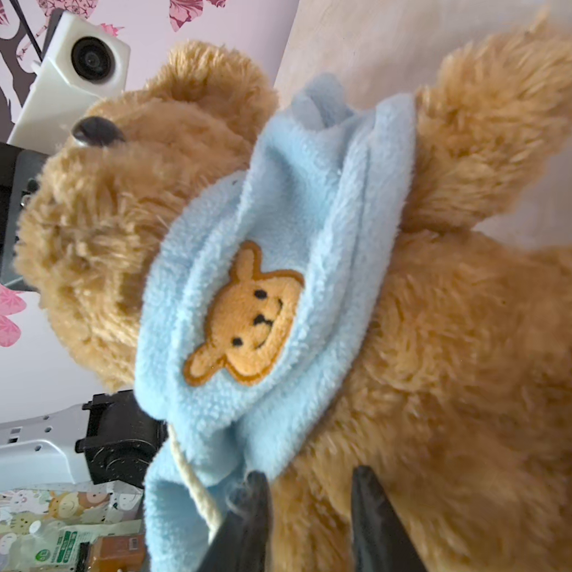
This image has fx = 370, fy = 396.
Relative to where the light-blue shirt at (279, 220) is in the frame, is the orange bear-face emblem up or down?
down
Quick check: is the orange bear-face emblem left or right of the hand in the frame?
left
